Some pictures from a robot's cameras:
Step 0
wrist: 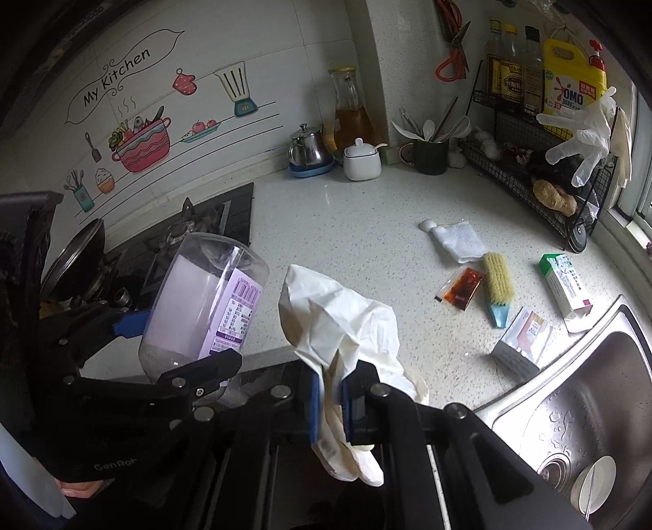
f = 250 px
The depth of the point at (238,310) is 136 millimeters.
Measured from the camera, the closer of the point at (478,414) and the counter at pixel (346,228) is the point at (478,414).
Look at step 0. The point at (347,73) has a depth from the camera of 427 millimeters.
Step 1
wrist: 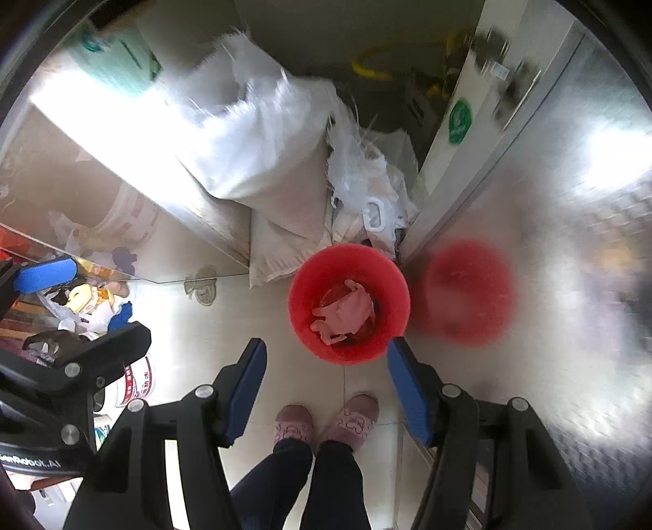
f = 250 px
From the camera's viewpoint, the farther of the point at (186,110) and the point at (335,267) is the point at (335,267).
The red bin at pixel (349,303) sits 582 millimeters from the camera.
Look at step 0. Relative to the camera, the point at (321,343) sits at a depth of 97 millimeters.
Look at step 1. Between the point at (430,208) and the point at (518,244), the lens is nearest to the point at (518,244).
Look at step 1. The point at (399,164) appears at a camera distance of 341 millimeters.
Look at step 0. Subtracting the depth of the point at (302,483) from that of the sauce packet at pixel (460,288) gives 108 millimeters.
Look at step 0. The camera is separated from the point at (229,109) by 515 millimeters.
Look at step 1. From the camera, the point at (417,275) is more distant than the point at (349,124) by 129 millimeters.
